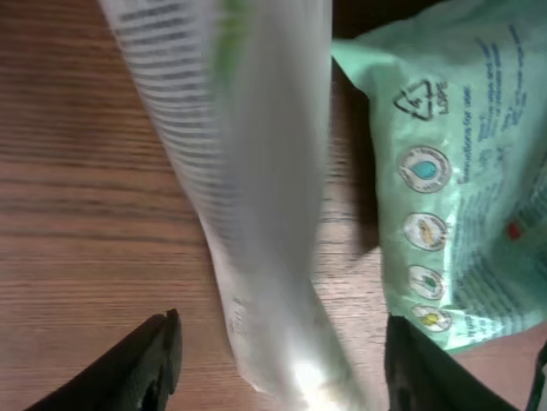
Q: Gripper-to-pale-green packet alignment offset, please. Measure in centimeters.
A: Move 4.7 centimeters right and 6.1 centimeters up to align with the pale-green packet.
Q: Looking down the gripper's axis, how far ahead of the tips is the pale-green packet? Measure in centimeters.
A: It's 2.8 centimeters.
